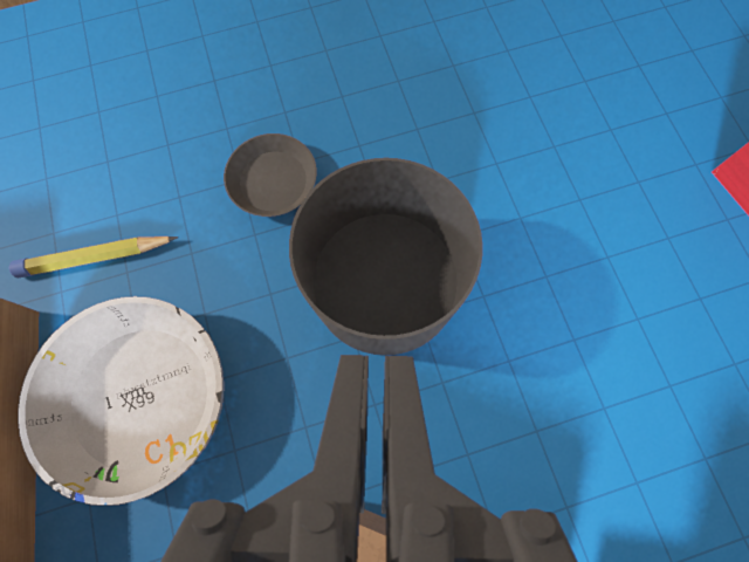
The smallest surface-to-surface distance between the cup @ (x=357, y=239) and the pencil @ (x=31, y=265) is 7.8 cm.
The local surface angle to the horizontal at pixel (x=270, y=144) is 53°.
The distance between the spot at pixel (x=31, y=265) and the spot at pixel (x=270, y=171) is 14.0 cm.
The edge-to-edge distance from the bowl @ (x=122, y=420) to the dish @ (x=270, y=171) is 6.5 cm.
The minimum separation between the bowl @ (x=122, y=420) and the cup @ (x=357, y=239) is 5.1 cm.
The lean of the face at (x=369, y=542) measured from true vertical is 90°.
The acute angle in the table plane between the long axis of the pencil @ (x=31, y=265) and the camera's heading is 81°.
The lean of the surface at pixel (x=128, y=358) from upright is 90°.
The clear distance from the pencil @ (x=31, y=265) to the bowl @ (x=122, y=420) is 3.5 cm.
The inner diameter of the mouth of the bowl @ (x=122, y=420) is 9.0 cm.
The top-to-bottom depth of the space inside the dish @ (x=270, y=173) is 0.8 cm.
